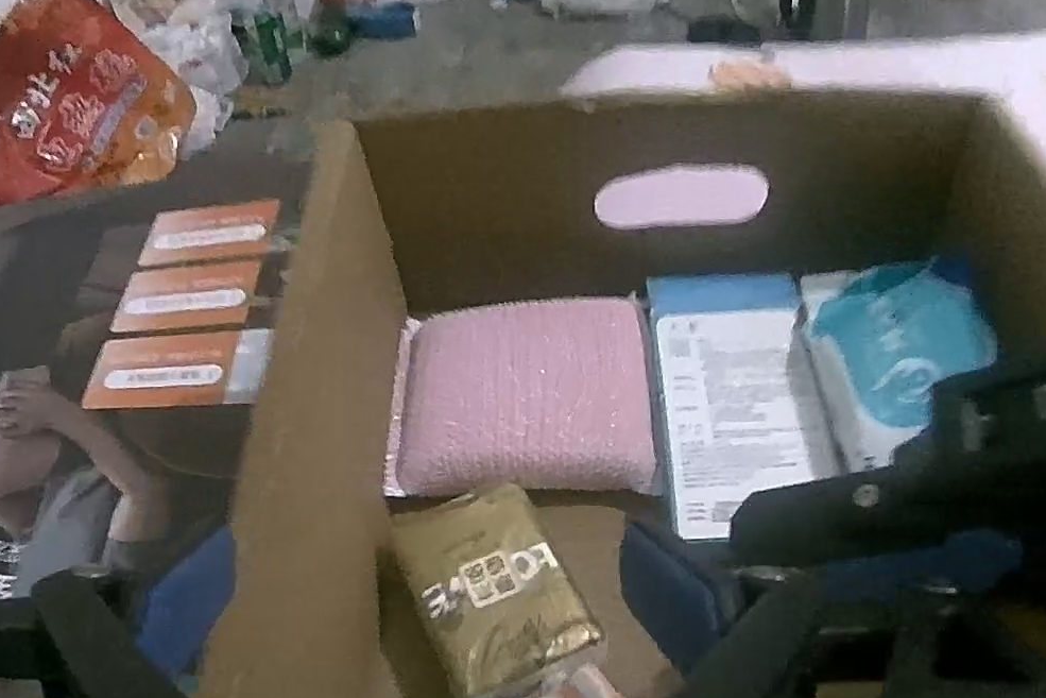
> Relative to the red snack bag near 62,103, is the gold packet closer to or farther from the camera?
closer
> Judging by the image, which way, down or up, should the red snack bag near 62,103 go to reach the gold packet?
down
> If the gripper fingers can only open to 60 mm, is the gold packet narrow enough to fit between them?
Yep
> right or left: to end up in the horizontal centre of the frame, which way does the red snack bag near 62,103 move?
right
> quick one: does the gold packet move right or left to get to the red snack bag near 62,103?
left
